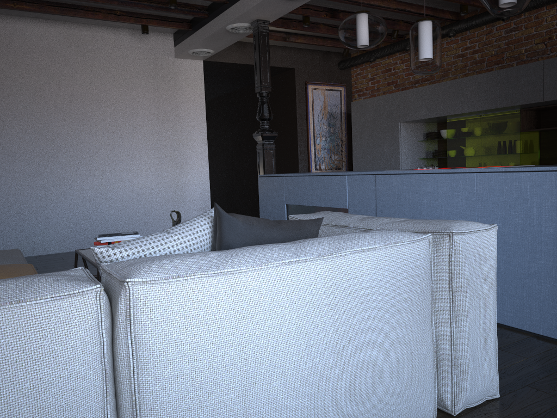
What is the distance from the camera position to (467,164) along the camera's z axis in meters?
5.75

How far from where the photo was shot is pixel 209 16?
5.37 meters

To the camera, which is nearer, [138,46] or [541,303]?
[541,303]

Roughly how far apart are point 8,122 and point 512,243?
209 inches

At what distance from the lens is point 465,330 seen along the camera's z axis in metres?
1.66

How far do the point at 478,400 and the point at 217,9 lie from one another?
4.66 m

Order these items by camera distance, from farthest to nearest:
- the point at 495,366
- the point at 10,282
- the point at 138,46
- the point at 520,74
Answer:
the point at 138,46, the point at 520,74, the point at 495,366, the point at 10,282

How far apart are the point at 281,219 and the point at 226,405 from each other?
3.26 metres

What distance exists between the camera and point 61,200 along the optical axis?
19.0ft

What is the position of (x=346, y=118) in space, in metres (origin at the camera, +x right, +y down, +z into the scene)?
(1.11, -1.53, 7.87)

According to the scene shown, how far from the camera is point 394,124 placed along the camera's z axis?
6.25m

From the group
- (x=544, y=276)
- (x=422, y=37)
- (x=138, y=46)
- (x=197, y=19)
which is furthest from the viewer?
(x=138, y=46)

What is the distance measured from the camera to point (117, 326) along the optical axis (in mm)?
1115

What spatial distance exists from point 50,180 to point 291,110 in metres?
3.65

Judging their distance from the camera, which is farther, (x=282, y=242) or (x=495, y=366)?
(x=495, y=366)

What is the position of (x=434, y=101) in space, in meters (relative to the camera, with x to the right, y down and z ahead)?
(1.84, -1.30, 5.67)

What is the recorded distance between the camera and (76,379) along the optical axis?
40.5 inches

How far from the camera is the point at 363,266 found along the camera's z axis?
1441 mm

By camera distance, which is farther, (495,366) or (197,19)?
(197,19)

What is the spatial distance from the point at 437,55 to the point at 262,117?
7.33 ft

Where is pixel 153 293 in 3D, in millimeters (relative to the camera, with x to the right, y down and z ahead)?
(-290, 189, 1118)

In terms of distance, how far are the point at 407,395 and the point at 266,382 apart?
0.55 meters

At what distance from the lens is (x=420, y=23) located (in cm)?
303
